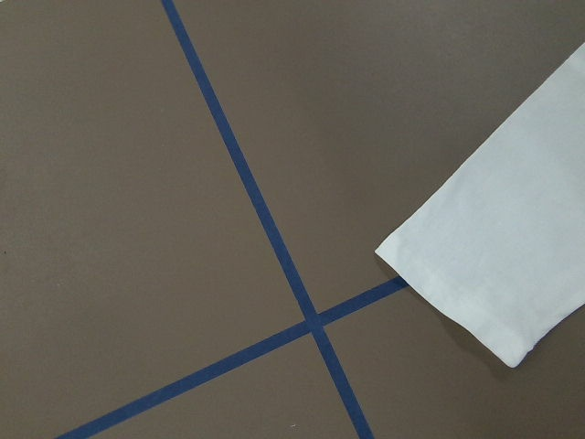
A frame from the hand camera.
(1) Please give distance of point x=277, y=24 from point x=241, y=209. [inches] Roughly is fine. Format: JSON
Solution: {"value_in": 7}
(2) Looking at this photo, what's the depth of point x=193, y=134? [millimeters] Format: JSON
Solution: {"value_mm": 364}
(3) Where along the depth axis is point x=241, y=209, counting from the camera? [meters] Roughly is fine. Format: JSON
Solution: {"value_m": 0.35}
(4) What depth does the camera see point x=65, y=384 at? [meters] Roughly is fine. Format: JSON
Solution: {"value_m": 0.32}
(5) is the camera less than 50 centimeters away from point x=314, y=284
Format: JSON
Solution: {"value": true}
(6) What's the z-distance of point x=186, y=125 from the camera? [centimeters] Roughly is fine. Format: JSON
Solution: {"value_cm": 37}
